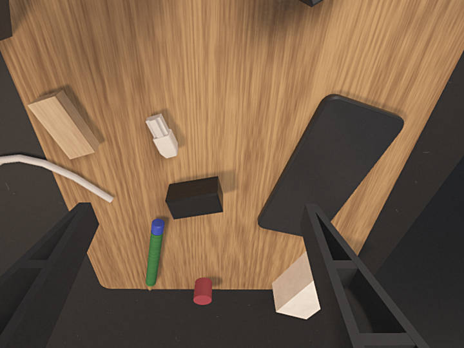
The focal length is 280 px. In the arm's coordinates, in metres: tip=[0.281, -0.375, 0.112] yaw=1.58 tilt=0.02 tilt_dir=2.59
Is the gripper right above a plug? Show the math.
Plug: at (162, 136)
Spot straight below the gripper: (211, 93)
Gap right in the image ≈ -0.037 m
Gap up in the image ≈ -0.030 m
Image right, in the arm's axes = (cos(yaw), sin(yaw)) = (cos(1.58), sin(1.58)) = (-0.009, 1.000)
Image up, in the arm's axes = (-sin(yaw), cos(yaw)) = (-1.000, -0.009)
Move = gap right · image right + gap up · image up = -0.037 · (-0.009, 1.000) + (-0.030) · (-1.000, -0.009) = (0.030, -0.037) m
New position = tip + move = (0.281, -0.375) + (0.030, -0.037) = (0.311, -0.412) m
Length of the move = √(0.030² + (-0.037)²) = 0.048 m
Lined up (within 0.02 m)? 0.048 ≥ 0.02, so no
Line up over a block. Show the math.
Block: at (194, 198)
Spot straight below the gripper: (211, 93)
Gap right in the image ≈ -0.015 m
Gap up in the image ≈ -0.081 m
Image right, in the arm's axes = (cos(yaw), sin(yaw)) = (cos(1.58), sin(1.58)) = (-0.009, 1.000)
Image up, in the arm's axes = (-sin(yaw), cos(yaw)) = (-1.000, -0.009)
Move = gap right · image right + gap up · image up = -0.015 · (-0.009, 1.000) + (-0.081) · (-1.000, -0.009) = (0.081, -0.014) m
New position = tip + move = (0.281, -0.375) + (0.081, -0.014) = (0.362, -0.389) m
Length of the move = √(0.081² + (-0.014)²) = 0.082 m
Lined up before the move (within 0.02 m)? 0.082 ≥ 0.02, so no
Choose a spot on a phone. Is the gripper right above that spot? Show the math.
Phone: at (329, 161)
Spot straight below the gripper: (211, 93)
Gap right in the image ≈ 0.099 m
Gap up in the image ≈ -0.055 m
Image right, in the arm's axes = (cos(yaw), sin(yaw)) = (cos(1.58), sin(1.58)) = (-0.009, 1.000)
Image up, in the arm's axes = (-sin(yaw), cos(yaw)) = (-1.000, -0.009)
Move = gap right · image right + gap up · image up = 0.099 · (-0.009, 1.000) + (-0.055) · (-1.000, -0.009) = (0.054, 0.099) m
New position = tip + move = (0.281, -0.375) + (0.054, 0.099) = (0.335, -0.276) m
Length of the move = √(0.054² + 0.099²) = 0.113 m
Lined up (within 0.02 m)? 0.113 ≥ 0.02, so no
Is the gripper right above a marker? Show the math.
Marker: at (154, 252)
Spot straight below the gripper: (211, 93)
Gap right in the image ≈ -0.065 m
Gap up in the image ≈ -0.170 m
Image right, in the arm's axes = (cos(yaw), sin(yaw)) = (cos(1.58), sin(1.58)) = (-0.009, 1.000)
Image up, in the arm's axes = (-sin(yaw), cos(yaw)) = (-1.000, -0.009)
Move = gap right · image right + gap up · image up = -0.065 · (-0.009, 1.000) + (-0.170) · (-1.000, -0.009) = (0.171, -0.063) m
New position = tip + move = (0.281, -0.375) + (0.171, -0.063) = (0.452, -0.438) m
Length of the move = √(0.171² + (-0.063)²) = 0.182 m
Lined up (within 0.02 m)? 0.182 ≥ 0.02, so no
